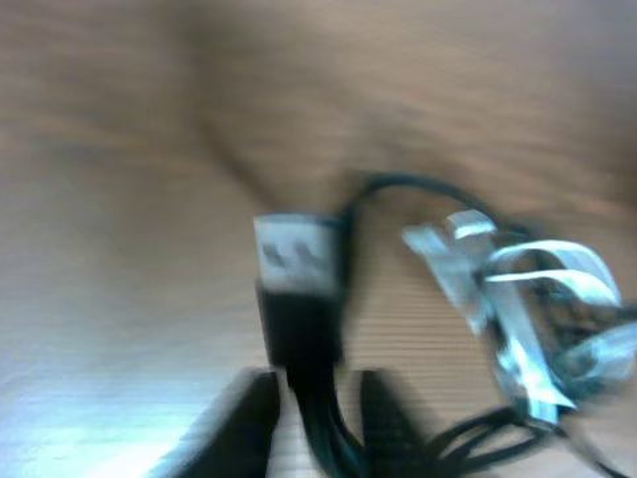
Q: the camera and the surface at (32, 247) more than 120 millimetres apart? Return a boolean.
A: True
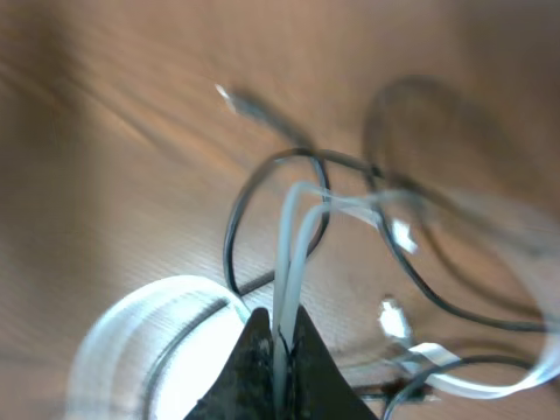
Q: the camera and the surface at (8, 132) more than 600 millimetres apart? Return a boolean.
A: False
